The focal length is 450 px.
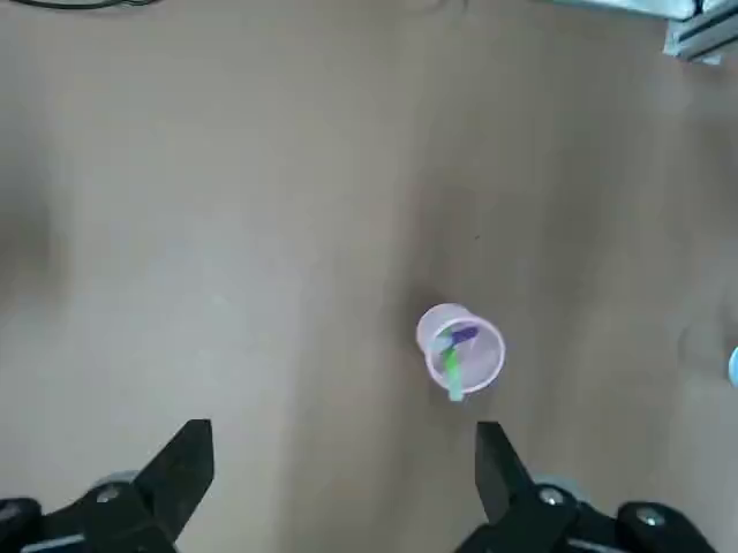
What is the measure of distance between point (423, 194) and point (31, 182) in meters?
0.49

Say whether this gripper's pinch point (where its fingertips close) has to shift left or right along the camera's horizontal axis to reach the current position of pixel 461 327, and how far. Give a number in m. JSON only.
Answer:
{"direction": "right", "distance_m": 0.122}

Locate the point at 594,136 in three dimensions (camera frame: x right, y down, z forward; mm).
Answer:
(290, -191, 577)

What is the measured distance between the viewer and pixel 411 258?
58.9 centimetres

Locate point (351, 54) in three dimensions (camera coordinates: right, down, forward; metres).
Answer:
(-0.024, -0.279, 0.544)

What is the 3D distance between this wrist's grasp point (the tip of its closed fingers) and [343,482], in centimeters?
53.3

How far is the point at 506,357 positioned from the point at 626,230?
23.5 cm

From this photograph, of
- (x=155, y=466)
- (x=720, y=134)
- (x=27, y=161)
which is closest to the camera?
(x=155, y=466)

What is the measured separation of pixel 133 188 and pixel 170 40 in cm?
18.2

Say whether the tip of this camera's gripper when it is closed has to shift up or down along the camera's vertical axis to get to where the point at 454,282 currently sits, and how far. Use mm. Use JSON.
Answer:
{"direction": "up", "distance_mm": 51}

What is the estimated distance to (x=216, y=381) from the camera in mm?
600

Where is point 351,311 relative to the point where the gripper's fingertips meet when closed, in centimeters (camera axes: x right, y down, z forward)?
(-1.8, -1.2, 44.0)

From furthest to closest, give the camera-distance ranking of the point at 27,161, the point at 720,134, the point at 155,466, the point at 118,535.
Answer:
the point at 720,134, the point at 27,161, the point at 155,466, the point at 118,535

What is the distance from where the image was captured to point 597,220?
23.44 inches

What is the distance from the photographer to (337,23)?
538mm

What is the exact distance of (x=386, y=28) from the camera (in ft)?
1.78

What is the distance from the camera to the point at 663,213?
600 mm

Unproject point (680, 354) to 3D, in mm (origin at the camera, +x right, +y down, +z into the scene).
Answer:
(444, 102, 635)

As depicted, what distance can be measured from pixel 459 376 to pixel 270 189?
12.85 inches

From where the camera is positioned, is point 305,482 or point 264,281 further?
point 305,482

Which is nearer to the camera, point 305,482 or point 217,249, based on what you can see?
point 217,249

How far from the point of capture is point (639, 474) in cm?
66.0

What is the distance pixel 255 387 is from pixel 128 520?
0.54m

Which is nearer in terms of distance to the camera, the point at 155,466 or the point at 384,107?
the point at 155,466

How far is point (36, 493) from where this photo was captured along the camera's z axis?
0.61 m

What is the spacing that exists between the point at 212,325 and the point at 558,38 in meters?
0.57

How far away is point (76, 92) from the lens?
0.53 metres
